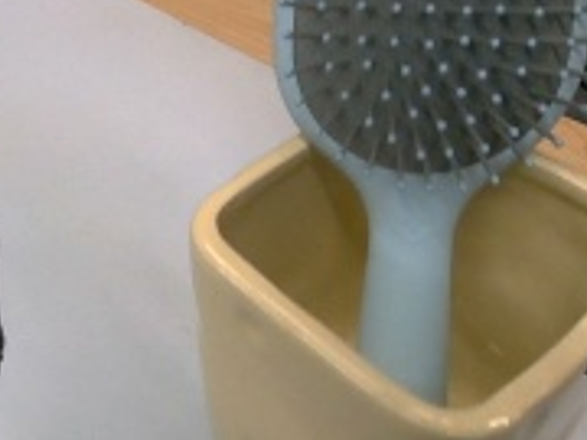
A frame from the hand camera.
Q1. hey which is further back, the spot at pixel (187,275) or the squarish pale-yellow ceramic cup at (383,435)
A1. spot at pixel (187,275)

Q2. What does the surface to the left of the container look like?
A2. Plain, light grey-white

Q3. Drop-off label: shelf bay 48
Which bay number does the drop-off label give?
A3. The label gives bay 48.

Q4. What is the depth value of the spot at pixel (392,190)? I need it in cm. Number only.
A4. 17.2

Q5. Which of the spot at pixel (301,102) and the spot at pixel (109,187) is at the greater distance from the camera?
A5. spot at pixel (109,187)

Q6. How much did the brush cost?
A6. I can't tell its price from the photo.

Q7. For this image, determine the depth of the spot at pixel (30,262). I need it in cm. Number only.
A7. 29.5

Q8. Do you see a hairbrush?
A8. Yes, I do.

